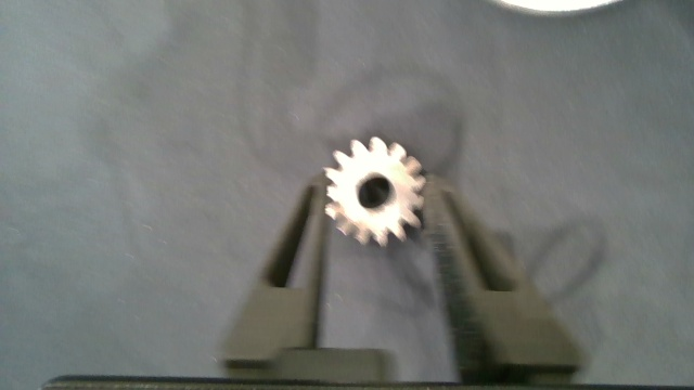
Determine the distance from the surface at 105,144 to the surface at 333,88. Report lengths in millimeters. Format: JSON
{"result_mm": 115}

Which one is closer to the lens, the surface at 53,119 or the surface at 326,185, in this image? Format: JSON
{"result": "surface at 326,185"}

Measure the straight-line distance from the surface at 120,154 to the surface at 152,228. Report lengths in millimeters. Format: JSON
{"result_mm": 39}

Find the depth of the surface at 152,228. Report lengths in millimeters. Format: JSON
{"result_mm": 177}

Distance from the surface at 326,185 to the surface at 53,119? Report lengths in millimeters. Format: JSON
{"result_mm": 145}

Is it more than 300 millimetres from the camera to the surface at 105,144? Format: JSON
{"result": false}

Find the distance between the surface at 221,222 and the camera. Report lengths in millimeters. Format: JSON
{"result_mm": 174}

